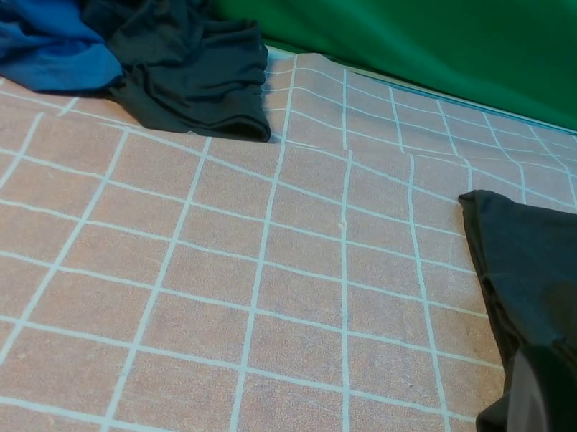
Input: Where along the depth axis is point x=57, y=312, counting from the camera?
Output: 29.6cm
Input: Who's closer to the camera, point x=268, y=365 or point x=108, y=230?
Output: Point x=268, y=365
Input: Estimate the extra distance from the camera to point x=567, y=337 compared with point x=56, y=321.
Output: 4.7cm
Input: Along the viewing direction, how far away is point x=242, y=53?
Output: 56.3cm
